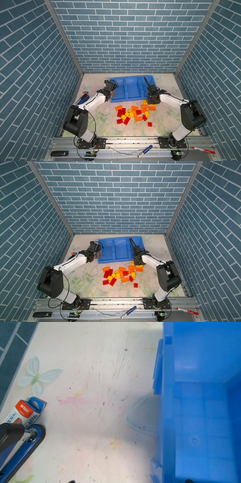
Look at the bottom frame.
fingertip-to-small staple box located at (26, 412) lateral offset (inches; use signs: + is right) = -8.6
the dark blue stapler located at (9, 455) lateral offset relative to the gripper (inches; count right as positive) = -8.6
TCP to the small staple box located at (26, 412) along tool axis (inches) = 5.9
